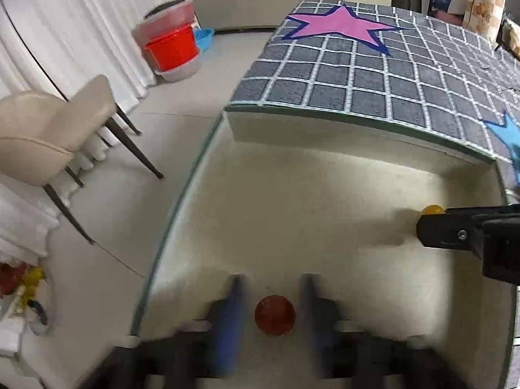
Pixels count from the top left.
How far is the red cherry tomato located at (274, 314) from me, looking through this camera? It's 10.8 centimeters away.
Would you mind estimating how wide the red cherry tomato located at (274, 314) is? Maybe 2.0 centimeters.
